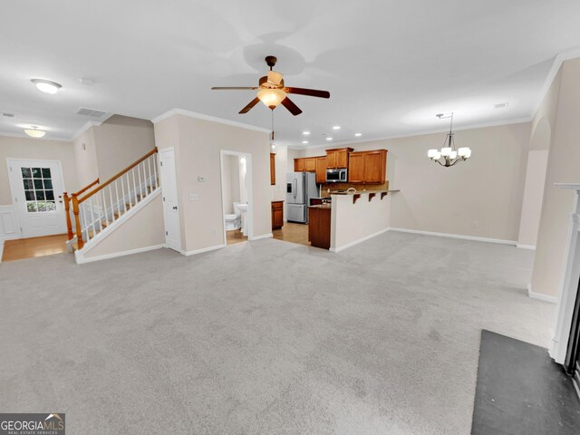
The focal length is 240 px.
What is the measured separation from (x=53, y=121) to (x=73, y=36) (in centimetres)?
423

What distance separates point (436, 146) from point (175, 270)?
21.4ft

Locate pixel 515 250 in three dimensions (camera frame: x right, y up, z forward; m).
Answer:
(4.52, -0.66, 4.80)

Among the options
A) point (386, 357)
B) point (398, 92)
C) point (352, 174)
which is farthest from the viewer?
point (352, 174)

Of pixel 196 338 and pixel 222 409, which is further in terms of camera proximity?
pixel 196 338

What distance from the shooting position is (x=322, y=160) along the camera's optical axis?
25.9 ft

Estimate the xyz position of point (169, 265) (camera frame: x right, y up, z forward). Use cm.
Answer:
(-204, -81, 406)

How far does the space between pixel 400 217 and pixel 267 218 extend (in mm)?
3746

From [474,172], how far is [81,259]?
820 cm

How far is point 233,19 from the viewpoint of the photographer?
1.94m

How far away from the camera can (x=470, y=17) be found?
6.39ft

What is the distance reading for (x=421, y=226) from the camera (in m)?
6.43

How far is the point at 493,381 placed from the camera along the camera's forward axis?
1684 mm

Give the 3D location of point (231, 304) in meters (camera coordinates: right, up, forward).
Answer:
(-0.67, -1.00, 2.74)

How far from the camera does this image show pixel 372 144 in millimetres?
7051

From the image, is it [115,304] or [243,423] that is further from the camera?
[115,304]

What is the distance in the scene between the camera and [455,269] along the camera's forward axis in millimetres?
3779

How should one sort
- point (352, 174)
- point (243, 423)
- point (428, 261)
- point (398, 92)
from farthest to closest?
1. point (352, 174)
2. point (428, 261)
3. point (398, 92)
4. point (243, 423)

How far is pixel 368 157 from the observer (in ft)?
22.3

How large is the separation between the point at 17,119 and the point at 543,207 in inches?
349

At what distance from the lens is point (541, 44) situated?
91.6 inches

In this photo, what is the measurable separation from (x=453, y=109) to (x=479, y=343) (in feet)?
13.1

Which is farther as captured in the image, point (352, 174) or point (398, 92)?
point (352, 174)
